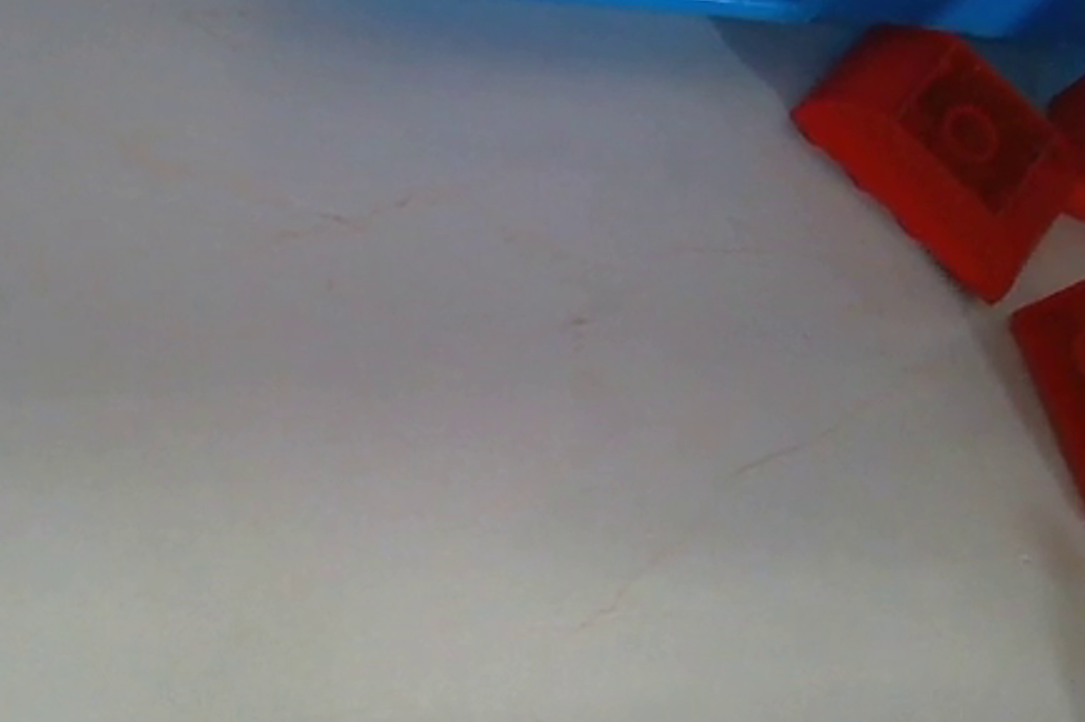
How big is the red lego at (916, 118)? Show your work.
True span: about 5.8 cm
Edge pixels: (848, 53), (1040, 236)
Apparent span = sqrt((1040 - 848)^2 + (236 - 53)^2) = 265 px
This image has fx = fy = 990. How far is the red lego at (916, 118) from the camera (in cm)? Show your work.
Depth = focal length * true span / apparent span = 990 * 5.8 / 265 = 21.7 cm
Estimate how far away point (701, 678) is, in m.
0.19
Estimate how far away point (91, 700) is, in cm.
16.0
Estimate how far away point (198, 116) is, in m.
0.19
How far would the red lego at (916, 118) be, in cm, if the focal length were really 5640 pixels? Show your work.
Depth = focal length * true span / apparent span = 5640 * 5.8 / 265 = 123.4 cm
